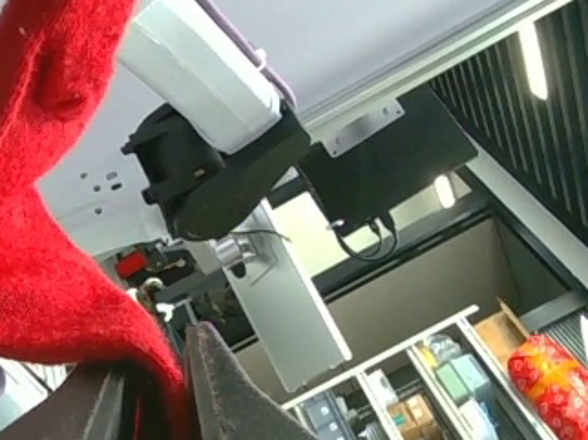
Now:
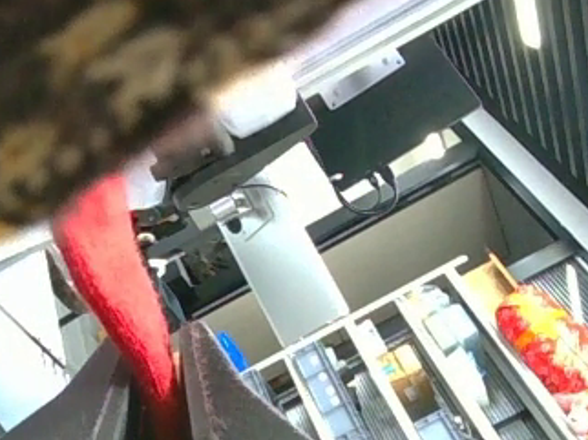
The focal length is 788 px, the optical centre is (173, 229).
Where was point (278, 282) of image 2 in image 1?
[283, 326]
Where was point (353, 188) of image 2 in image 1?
[355, 235]
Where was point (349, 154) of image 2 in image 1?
[350, 201]
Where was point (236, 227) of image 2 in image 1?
[241, 272]
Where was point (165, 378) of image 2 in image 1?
moved
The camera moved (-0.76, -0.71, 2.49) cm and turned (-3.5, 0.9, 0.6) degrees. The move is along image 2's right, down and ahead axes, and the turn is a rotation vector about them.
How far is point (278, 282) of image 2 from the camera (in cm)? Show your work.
Same point in image 1: (283, 326)
Lens distortion: small
Corrected for the turn = (283, 326) rotated by (3.5, -0.9, -0.6) degrees = (271, 276)
Parallax in x = 271 − 278 = -7 px, too small to triangulate
Estimated depth ≈ 120.9 cm
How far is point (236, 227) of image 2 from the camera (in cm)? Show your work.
Same point in image 1: (241, 272)
Lens distortion: small
Corrected for the turn = (241, 272) rotated by (3.5, -0.9, -0.6) degrees = (229, 223)
Parallax in x = 229 − 236 = -7 px, too small to triangulate
Estimated depth ≈ 125.5 cm
